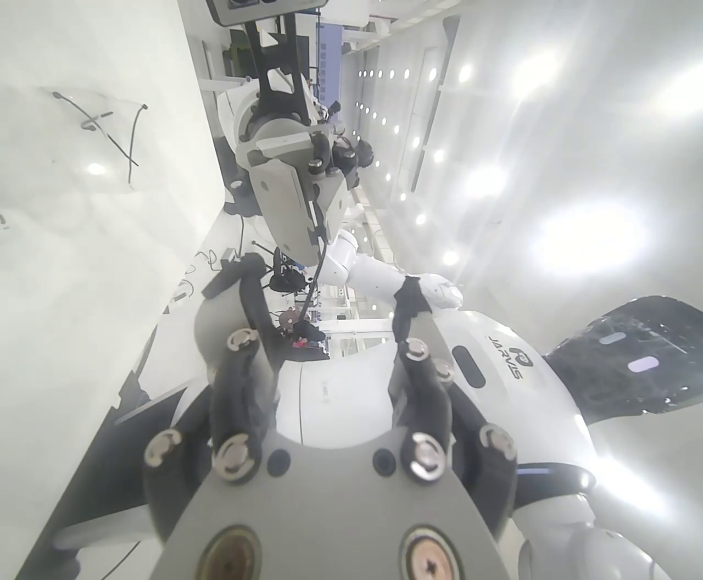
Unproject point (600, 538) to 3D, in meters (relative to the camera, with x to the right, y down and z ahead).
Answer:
(0.293, 0.280, 0.274)

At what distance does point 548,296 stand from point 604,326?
3.932 metres

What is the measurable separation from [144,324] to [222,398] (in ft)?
1.248

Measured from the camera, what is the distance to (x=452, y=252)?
15.862ft

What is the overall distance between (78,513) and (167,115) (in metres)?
0.749

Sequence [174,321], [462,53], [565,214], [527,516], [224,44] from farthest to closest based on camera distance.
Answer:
[462,53]
[565,214]
[224,44]
[174,321]
[527,516]

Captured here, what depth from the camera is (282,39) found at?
0.172 meters

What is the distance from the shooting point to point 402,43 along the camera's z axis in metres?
5.411

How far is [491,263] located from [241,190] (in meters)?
4.832

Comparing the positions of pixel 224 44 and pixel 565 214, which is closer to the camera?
pixel 224 44

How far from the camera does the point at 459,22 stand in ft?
13.902

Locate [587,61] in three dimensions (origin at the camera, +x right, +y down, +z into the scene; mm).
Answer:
(2922, -2656, 2869)

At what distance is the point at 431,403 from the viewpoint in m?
0.072

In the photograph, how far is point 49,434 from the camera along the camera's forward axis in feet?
0.743

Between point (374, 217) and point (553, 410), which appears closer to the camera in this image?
point (553, 410)

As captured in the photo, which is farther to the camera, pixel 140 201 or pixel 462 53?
pixel 462 53

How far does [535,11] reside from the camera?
3.257 m

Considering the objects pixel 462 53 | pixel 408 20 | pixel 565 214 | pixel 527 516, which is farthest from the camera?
pixel 408 20

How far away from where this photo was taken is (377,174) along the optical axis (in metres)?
6.491

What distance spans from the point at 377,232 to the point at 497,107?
3.005m

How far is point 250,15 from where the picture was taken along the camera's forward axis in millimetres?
135

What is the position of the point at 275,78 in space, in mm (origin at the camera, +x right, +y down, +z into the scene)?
(-51, -172, 201)

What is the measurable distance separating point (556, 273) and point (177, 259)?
4399 millimetres
